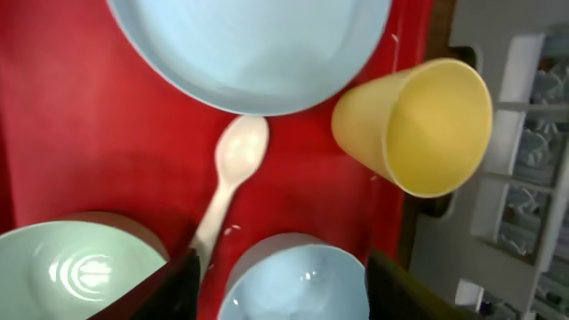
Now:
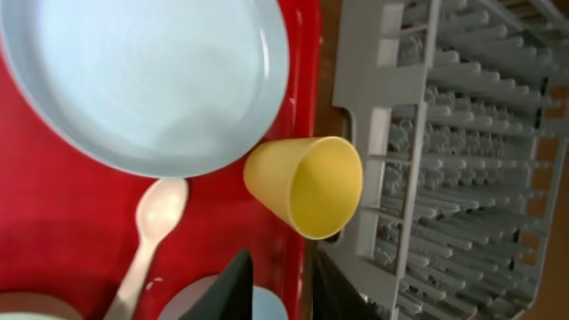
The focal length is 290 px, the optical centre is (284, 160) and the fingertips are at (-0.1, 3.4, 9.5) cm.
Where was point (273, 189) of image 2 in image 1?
[366, 133]
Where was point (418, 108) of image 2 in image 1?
out of view
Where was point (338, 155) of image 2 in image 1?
[455, 84]
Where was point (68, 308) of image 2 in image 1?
[153, 235]
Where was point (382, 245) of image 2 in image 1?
[511, 231]
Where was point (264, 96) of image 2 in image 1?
[360, 26]
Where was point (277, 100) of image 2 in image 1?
[377, 31]
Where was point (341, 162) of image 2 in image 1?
[460, 94]
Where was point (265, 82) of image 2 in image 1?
[363, 9]
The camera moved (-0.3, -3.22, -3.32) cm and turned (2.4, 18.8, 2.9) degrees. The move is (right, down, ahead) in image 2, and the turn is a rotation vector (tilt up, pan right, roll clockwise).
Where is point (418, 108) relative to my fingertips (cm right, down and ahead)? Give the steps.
Match in image 1: out of view, so can't triangulate
Depth ~ 24.0 cm
Right of the camera = (x - centre x) * depth / focal length = (418 - 284) * 24.0 / 290 = 11.1 cm
Down from the camera = (y - centre y) * depth / focal length = (108 - 160) * 24.0 / 290 = -4.3 cm
Offset = (right, down, depth) - fingertips = (11.1, -4.3, 24.0) - (-0.1, 3.4, 9.5) = (11.2, -7.7, 14.5) cm
Would the fingertips close on that exact spot? no
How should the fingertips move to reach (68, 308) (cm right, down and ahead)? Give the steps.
Match in image 1: (153, 235)
Lens distortion: small
With the camera's turn undone = (153, 235) rotated by (-2.4, -18.8, -2.9) degrees = (15, 280)
Disparity in x = 15 - 68 = -53 px
Pixels from centre = 15 - 284 = -269 px
Depth = (focal length * move right - pixels from centre * move ahead) / disparity = (290 * (-0.3) - (-269) * (-3.32)) / (-53) = (-87 - 893.08) / (-53) = -980.08 / (-53) = 18.5 cm
Right of the camera ~ -14.0 cm
Down from the camera ~ 9.5 cm
Offset = (right, down, depth) - fingertips = (-14.0, 9.5, 18.5) - (-0.1, 3.4, 9.5) = (-13.9, 6.1, 9.0) cm
Would the fingertips close on that exact spot? no
